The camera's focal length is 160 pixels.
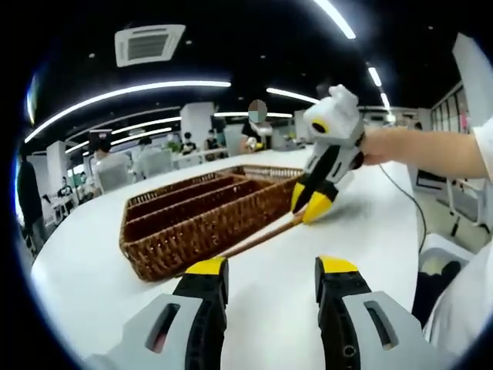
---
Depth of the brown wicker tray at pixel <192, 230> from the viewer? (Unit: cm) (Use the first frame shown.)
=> Roughly 16.3 cm.
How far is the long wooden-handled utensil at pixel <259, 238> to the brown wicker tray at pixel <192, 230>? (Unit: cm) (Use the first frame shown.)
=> Approximately 8.5 cm.
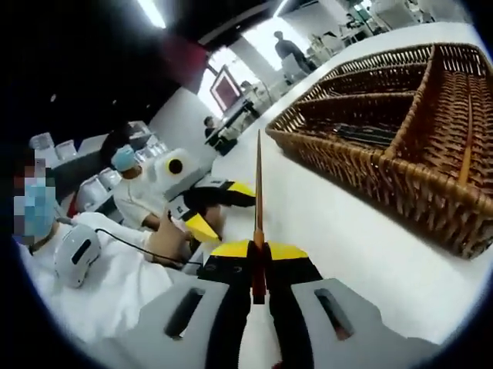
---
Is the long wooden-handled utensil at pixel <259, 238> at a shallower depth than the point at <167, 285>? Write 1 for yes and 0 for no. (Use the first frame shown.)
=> 0
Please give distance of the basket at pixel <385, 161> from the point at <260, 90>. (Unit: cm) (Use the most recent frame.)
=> Straight line: 280.8 cm.
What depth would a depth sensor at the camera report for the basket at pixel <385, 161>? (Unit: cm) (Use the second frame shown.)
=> It's 6.7 cm away.
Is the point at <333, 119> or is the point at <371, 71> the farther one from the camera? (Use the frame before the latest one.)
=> The point at <371, 71> lies farther out.
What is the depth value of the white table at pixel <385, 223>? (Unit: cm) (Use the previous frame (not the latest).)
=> Roughly 18.7 cm from the viewpoint.
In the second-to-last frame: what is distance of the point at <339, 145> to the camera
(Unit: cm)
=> Roughly 21.2 cm from the viewpoint.
